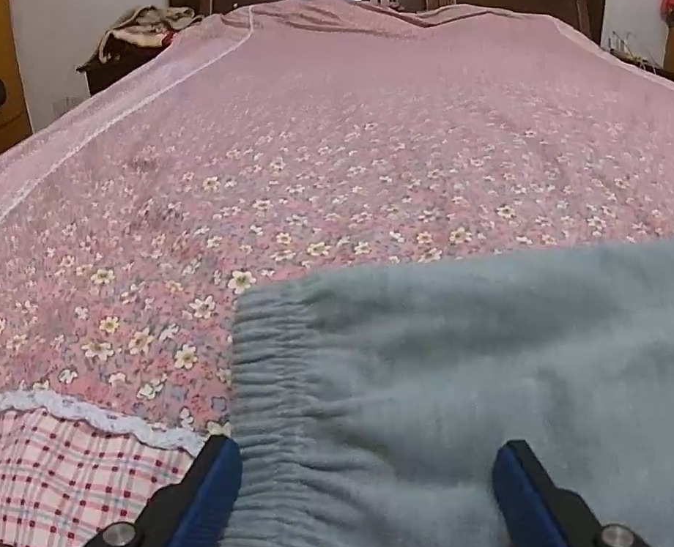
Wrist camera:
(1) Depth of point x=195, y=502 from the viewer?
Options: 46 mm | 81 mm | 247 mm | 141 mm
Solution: 81 mm
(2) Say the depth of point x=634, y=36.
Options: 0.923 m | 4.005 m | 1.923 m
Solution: 1.923 m
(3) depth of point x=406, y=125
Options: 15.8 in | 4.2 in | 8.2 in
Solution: 15.8 in
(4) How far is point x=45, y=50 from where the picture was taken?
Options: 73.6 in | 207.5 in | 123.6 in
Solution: 73.6 in
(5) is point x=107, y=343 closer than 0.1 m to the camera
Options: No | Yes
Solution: No
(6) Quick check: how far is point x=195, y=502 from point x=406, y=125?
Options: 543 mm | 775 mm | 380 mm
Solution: 380 mm
